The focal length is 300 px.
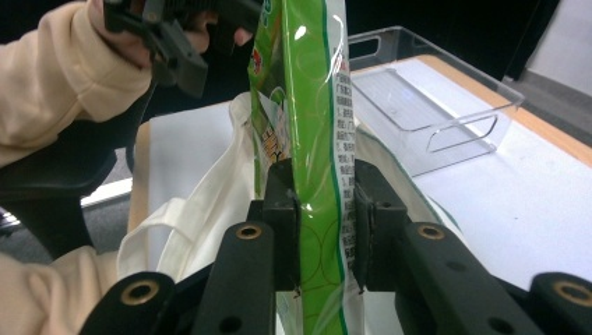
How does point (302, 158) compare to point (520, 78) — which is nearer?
point (302, 158)

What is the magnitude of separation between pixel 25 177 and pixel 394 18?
1.01m

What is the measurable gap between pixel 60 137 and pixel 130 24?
31.9cm

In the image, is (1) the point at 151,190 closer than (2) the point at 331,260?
No

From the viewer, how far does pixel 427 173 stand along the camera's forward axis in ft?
1.19

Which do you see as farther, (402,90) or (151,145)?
(402,90)

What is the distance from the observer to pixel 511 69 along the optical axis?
153.5 cm

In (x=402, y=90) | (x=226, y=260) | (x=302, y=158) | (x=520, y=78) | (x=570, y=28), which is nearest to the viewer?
(x=226, y=260)

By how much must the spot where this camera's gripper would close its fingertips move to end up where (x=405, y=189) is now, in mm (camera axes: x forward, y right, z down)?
(75, 59, 7)

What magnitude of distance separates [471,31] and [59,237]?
1.34m

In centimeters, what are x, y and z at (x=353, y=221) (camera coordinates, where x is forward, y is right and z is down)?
(8.5, 1.6, 1.5)

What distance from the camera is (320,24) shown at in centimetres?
8.4

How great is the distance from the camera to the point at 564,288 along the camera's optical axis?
58 mm

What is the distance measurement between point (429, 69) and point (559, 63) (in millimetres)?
1383

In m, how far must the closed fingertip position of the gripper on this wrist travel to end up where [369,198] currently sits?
0.03

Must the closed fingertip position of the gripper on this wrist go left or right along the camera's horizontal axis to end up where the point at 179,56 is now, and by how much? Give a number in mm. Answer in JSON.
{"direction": "left", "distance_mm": 74}

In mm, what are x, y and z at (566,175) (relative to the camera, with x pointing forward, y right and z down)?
(346, 311, 9)

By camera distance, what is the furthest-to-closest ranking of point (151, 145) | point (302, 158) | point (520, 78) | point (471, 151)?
point (520, 78)
point (151, 145)
point (471, 151)
point (302, 158)

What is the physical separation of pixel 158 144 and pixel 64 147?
4.69 inches

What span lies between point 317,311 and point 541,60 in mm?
1954

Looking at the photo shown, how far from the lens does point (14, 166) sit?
15.36 inches

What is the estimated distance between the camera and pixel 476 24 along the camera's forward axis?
3.588ft

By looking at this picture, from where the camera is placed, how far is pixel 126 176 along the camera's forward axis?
4.361 feet

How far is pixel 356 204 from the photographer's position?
3.31 inches

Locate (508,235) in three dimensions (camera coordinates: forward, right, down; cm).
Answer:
(29.8, 21.1, 6.7)

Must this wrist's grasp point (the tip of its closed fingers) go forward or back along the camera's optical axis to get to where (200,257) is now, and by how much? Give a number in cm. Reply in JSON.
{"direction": "forward", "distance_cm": 11.3}

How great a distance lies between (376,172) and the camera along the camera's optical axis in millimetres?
97
